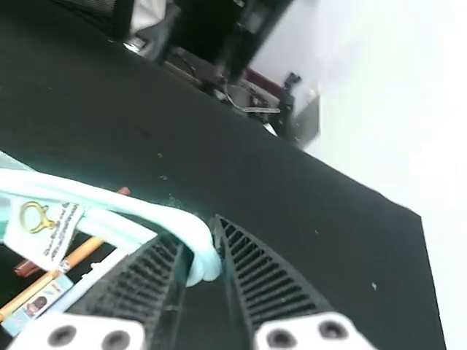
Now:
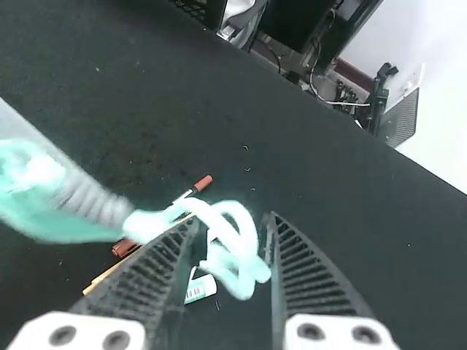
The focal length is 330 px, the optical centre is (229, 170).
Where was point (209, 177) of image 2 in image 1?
[126, 188]
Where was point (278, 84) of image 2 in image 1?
[188, 96]
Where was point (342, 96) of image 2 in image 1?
[256, 104]
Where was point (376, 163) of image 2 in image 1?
[281, 163]
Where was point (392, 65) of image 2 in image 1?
[296, 75]
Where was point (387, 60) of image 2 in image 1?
[291, 70]
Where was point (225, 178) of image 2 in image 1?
[141, 187]
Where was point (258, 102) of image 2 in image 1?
[171, 113]
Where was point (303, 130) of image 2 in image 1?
[215, 137]
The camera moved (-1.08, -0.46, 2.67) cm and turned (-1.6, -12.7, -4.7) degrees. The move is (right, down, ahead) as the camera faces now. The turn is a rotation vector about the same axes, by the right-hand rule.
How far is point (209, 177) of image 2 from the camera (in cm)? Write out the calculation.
Same point in image 1: (126, 188)
Lens distortion: small
Corrected for the turn = (126, 188) rotated by (1.6, 12.7, 4.7) degrees = (202, 173)
Disparity in x = 202 - 209 = -7 px, too small to triangulate
Depth ~ 40.4 cm
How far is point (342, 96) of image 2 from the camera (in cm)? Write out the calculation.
Same point in image 1: (256, 104)
Lens distortion: small
Corrected for the turn = (256, 104) rotated by (1.6, 12.7, 4.7) degrees = (339, 97)
Disparity in x = 339 - 342 = -3 px, too small to triangulate
Depth ~ 220.1 cm
